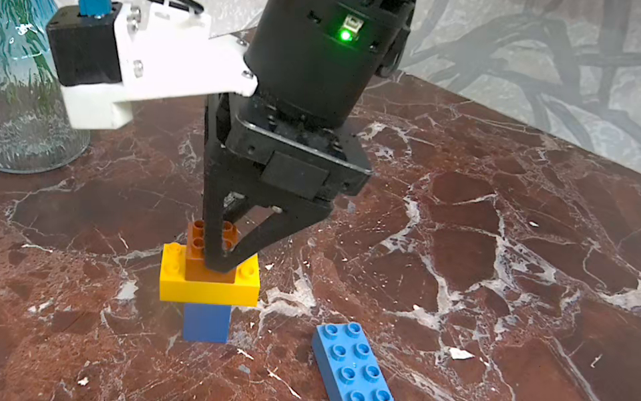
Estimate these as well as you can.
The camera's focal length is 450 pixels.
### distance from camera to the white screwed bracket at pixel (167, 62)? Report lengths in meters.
0.196 m.

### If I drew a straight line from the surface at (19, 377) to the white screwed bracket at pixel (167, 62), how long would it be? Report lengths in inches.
8.3 in.

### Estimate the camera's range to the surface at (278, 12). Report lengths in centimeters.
20.1 cm.

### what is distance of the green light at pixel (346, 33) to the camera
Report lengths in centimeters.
19.8 cm.

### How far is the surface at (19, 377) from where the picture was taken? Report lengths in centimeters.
24.3 cm.

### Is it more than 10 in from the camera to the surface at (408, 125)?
Yes.

